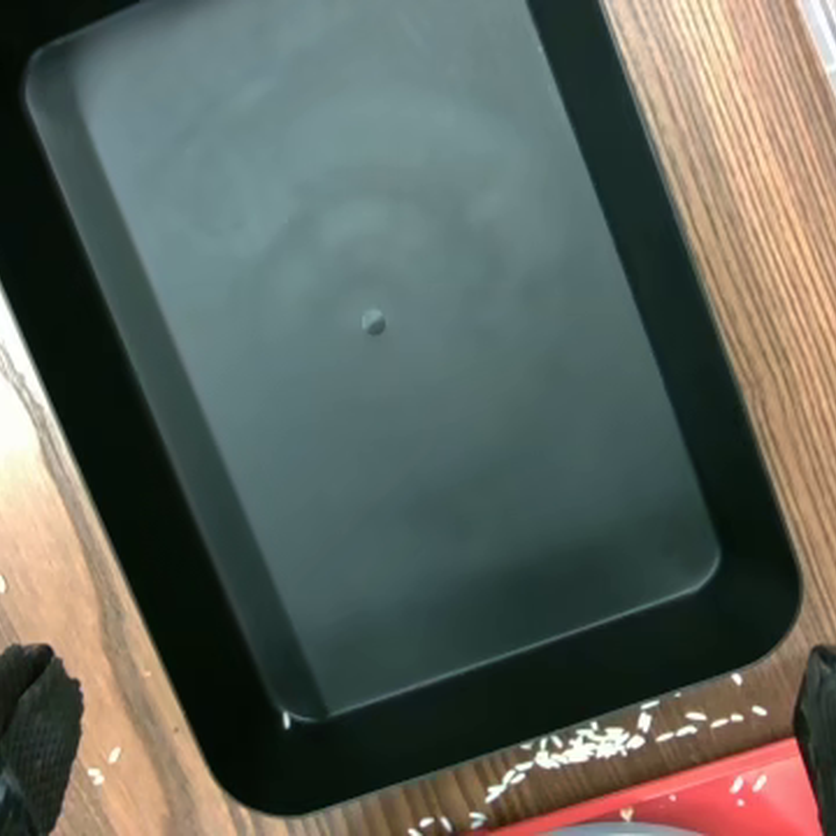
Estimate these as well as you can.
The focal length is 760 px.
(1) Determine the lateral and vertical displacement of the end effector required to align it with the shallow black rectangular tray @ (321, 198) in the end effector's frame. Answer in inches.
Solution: 1.5 left, then 1.1 up
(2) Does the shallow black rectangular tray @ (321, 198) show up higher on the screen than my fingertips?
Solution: yes
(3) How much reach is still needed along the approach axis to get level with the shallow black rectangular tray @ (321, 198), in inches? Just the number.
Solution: 7.4
